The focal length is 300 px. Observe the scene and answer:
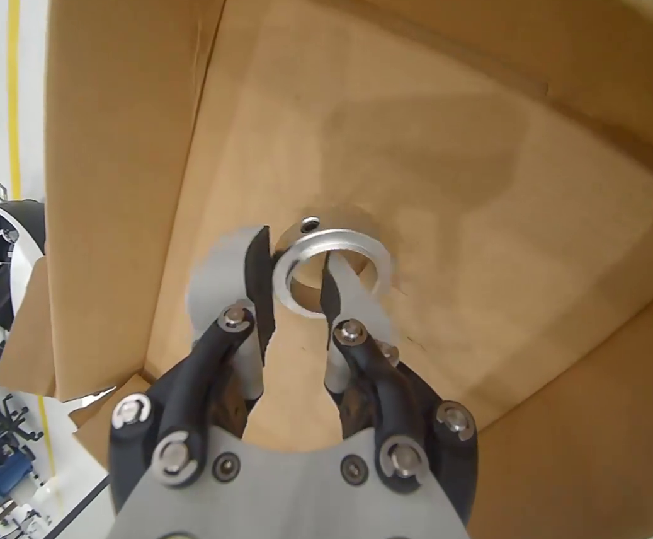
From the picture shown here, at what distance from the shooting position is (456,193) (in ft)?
0.392

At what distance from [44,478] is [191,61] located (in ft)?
16.308

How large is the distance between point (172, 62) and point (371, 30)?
86mm

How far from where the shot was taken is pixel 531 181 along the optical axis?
11.0cm

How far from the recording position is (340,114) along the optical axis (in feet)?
0.400

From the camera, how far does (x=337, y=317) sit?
0.320ft

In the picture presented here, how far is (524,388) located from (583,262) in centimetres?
6.0

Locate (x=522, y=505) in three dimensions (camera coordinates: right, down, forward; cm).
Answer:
(7.3, 8.7, 11.5)

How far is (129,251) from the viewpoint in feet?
0.549

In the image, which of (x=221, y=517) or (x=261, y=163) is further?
(x=261, y=163)

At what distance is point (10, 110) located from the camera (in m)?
1.198

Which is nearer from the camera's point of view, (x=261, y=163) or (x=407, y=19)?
(x=407, y=19)

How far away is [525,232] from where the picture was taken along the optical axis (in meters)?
0.117

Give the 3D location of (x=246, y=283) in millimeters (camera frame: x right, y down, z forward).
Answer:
(-26, 5, 95)

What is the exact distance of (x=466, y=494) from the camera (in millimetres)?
65

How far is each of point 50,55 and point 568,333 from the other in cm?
22.1

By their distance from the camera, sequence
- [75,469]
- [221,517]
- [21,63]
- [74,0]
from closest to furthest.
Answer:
[221,517], [74,0], [21,63], [75,469]

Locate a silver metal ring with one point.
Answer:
[337,241]
